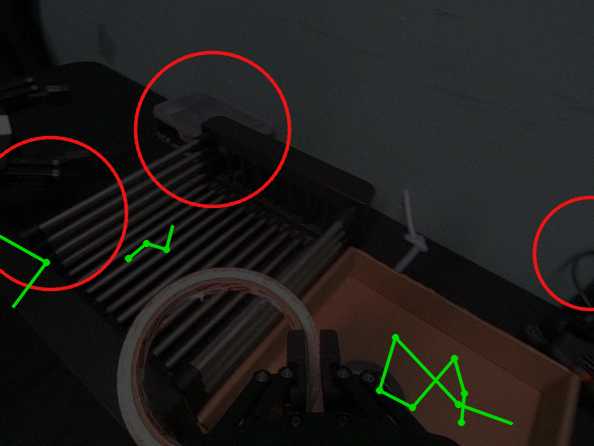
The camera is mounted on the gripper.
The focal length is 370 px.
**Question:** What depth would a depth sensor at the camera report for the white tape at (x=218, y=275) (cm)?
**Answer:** 18.7

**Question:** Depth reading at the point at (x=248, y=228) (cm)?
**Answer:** 41.1

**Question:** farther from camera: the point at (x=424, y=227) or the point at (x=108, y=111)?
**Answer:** point at (x=108, y=111)

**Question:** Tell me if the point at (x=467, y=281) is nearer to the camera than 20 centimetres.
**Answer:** no

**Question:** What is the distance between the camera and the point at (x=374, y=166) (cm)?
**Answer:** 42.8

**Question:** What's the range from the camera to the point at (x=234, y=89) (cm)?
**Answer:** 51.6

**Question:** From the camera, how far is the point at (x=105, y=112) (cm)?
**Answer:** 59.0

